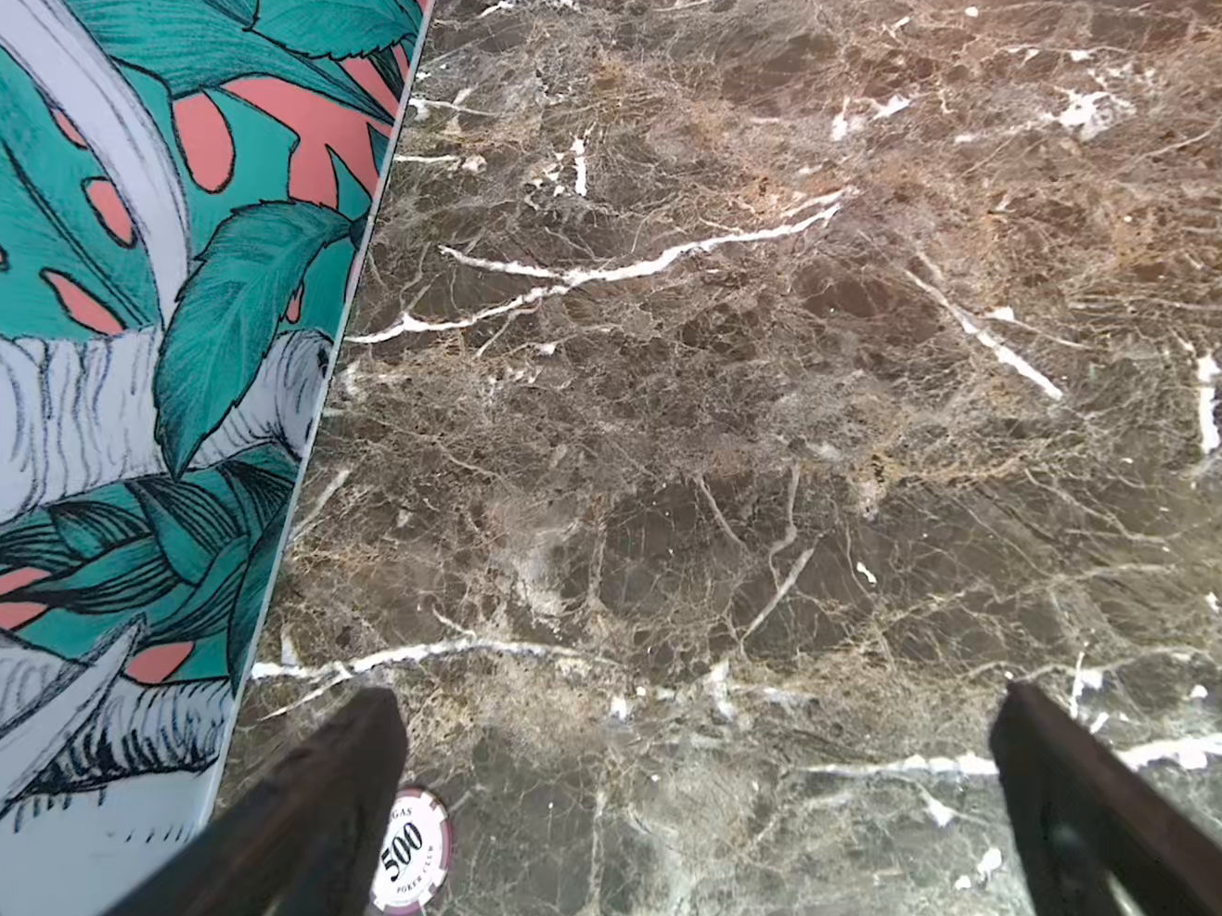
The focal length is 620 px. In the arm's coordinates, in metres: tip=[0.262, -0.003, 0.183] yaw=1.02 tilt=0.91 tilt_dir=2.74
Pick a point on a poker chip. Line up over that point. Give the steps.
Poker chip: pixel (410, 848)
Where the gripper would land: (778, 686)
Gap right in the image ≈ -0.151 m
Gap up in the image ≈ -0.056 m
Image right, in the arm's axes = (cos(yaw), sin(yaw)) = (cos(1.02), sin(1.02)) = (0.523, 0.852)
Image up, in the arm's axes = (-sin(yaw), cos(yaw)) = (-0.852, 0.523)
Move = gap right × image right + gap up × image up = -0.151 × (0.523, 0.852) + (-0.056) × (-0.852, 0.523) = (-0.031, -0.158) m
Target = tip + move = (0.262, -0.003) + (-0.031, -0.158) = (0.231, -0.161) m
Distance to move = √((-0.031)² + (-0.158)²) = 0.161 m
Lined up before moving (within 0.02 m)? 0.161 ≥ 0.02, so no
